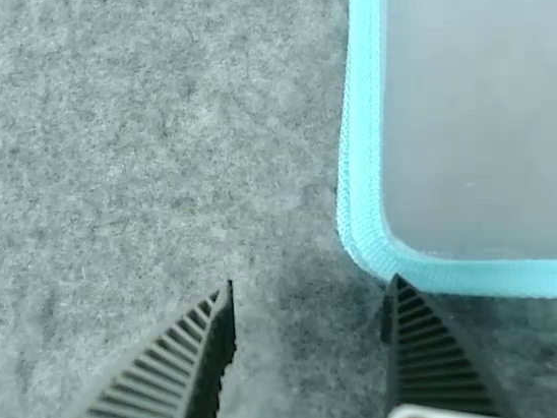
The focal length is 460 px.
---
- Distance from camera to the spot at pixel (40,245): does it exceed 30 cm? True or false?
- false
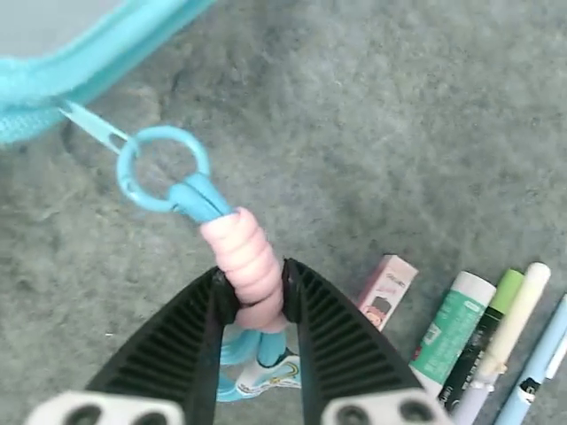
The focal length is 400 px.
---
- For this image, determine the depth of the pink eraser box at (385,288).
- 20.9 cm
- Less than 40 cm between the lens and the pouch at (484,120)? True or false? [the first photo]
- true
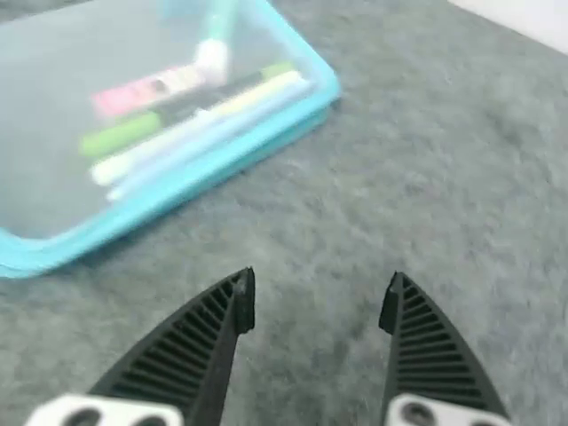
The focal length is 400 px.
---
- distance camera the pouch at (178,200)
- 20.0 cm
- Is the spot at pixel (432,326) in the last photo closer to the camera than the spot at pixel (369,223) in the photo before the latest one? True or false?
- true
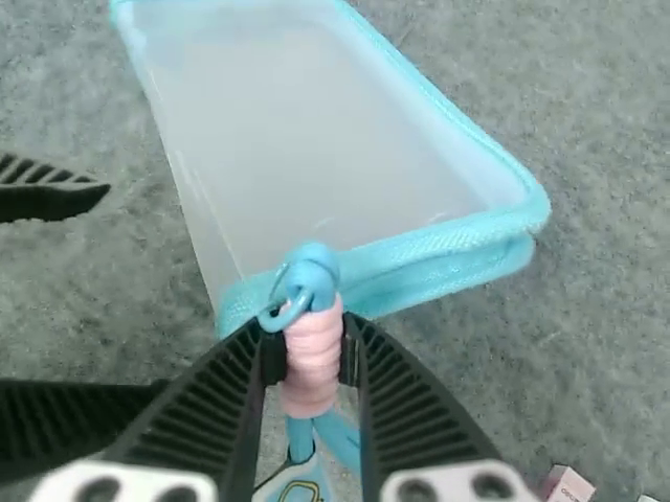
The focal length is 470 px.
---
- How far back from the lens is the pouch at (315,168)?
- 25.2 cm
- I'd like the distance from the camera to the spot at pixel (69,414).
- 10.3 cm
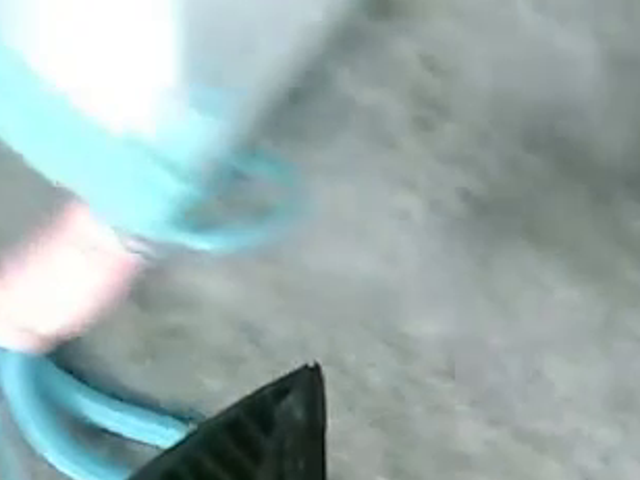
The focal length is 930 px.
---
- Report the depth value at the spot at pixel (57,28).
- 14.1 cm
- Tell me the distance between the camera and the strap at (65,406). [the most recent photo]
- 16.9 cm
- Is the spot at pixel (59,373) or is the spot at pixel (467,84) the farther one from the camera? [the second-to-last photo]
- the spot at pixel (467,84)
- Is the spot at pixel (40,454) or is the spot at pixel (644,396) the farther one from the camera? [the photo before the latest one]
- the spot at pixel (644,396)
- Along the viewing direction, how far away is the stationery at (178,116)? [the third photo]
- 22.9 cm
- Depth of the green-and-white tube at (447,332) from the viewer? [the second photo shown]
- 21.3 cm
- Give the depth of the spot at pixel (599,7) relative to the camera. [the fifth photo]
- 13.1 cm
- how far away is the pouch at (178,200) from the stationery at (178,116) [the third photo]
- 5.7 cm
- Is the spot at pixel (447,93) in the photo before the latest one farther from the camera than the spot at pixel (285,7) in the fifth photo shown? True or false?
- true
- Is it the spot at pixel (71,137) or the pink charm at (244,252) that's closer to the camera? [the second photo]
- the pink charm at (244,252)
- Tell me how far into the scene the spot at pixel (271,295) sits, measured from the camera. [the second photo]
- 12.5 cm
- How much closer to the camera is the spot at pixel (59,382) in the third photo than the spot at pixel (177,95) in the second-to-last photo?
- 10.6 cm
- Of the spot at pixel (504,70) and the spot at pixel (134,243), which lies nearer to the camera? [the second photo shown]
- the spot at pixel (134,243)
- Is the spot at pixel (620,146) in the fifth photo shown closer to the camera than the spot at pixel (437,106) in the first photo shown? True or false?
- true
